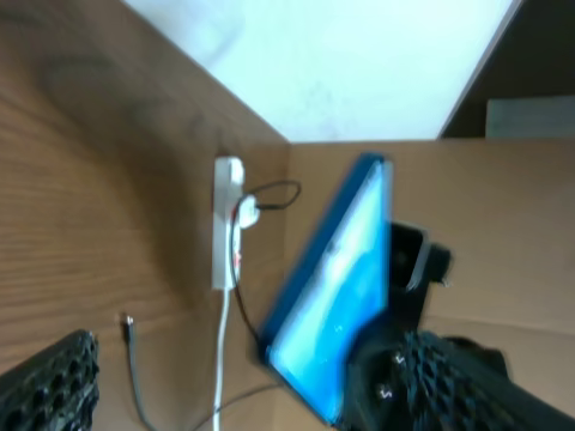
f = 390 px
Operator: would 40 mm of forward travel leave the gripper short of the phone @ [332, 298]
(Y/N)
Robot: N
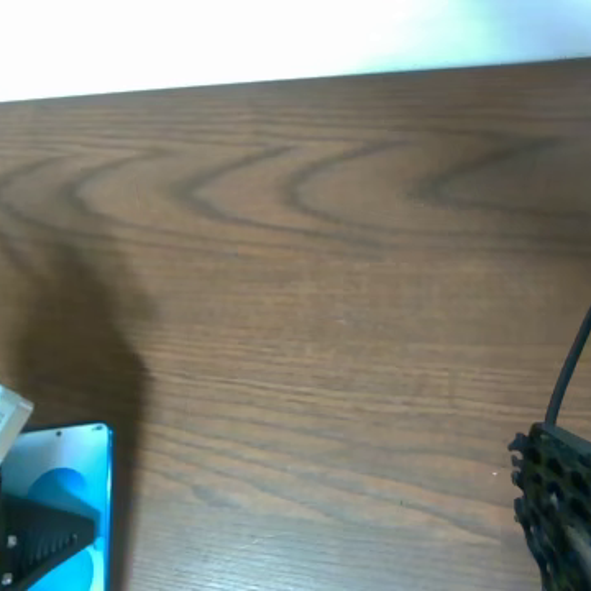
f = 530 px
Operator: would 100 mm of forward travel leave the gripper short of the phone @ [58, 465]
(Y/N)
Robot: Y
